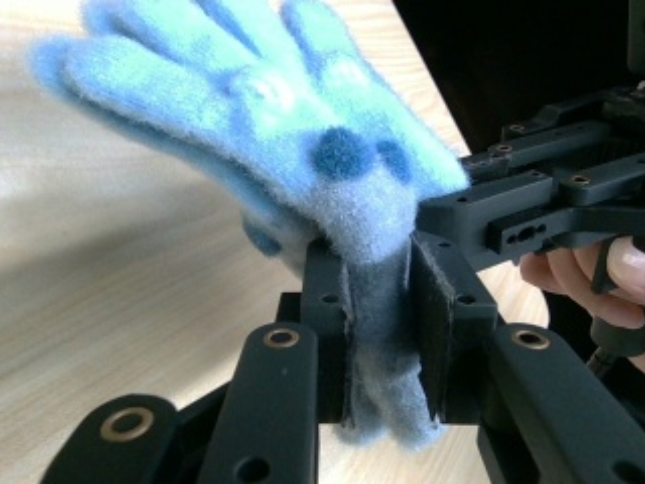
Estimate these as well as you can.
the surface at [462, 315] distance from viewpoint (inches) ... 2.7
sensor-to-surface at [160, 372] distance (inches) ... 5.8
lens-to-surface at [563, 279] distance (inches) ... 6.9
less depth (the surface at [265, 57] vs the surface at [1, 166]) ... surface at [265, 57]
